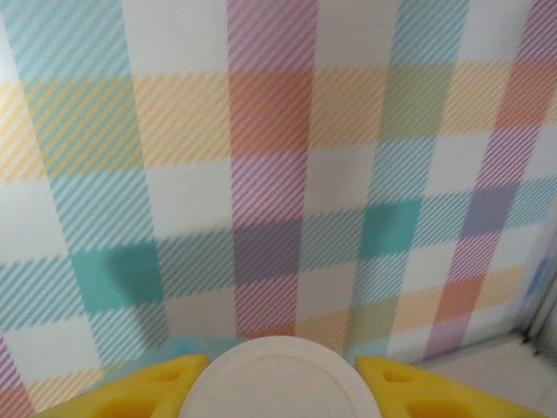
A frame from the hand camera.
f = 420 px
The camera is separated from the white disc seen at [282, 416] by 7.1 centimetres.
The camera is separated from the checked wall seen at [285, 123] by 44.3 centimetres.
The camera is separated from the point at [202, 366] by 8.3 centimetres.
The camera is separated from the point at [477, 92] by 50.9 centimetres.
The camera is separated from the point at [228, 234] by 48.8 centimetres.
The camera is separated from the point at [307, 242] by 53.5 centimetres.
The segment joining the point at [202, 366] and the white disc seen at [282, 416] has a length of 2.0 centimetres.
